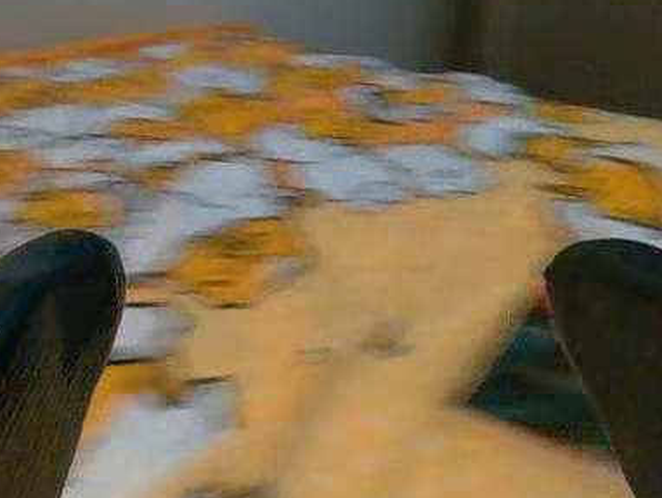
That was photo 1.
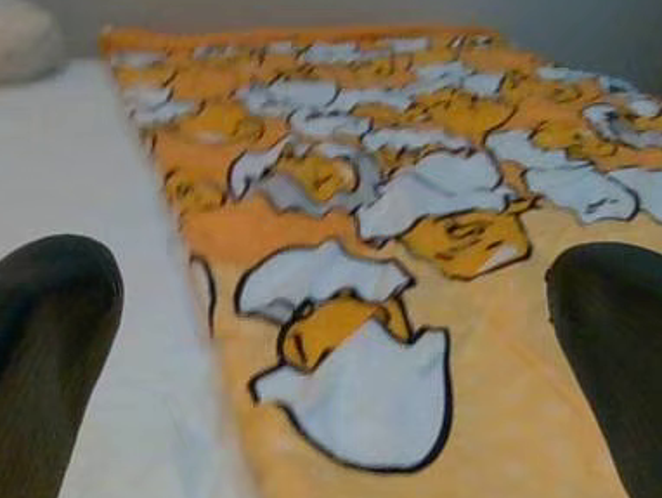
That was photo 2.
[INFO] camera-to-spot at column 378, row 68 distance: 112.1 cm
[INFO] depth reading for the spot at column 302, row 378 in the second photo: 44.1 cm
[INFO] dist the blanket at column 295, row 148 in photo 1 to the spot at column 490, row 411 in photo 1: 44.7 cm
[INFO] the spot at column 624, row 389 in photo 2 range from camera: 9.2 cm
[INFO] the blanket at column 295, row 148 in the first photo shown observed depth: 75.9 cm
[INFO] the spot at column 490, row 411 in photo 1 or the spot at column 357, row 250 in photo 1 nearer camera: The spot at column 490, row 411 in photo 1
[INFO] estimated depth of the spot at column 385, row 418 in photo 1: 37.1 cm
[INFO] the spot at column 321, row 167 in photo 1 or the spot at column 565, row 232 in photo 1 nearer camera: The spot at column 565, row 232 in photo 1
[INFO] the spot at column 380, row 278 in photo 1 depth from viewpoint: 50.2 cm
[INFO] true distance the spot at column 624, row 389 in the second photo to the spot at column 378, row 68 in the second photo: 107.4 cm
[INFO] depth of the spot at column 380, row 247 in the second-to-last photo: 54.5 cm
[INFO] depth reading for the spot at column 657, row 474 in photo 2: 8.5 cm
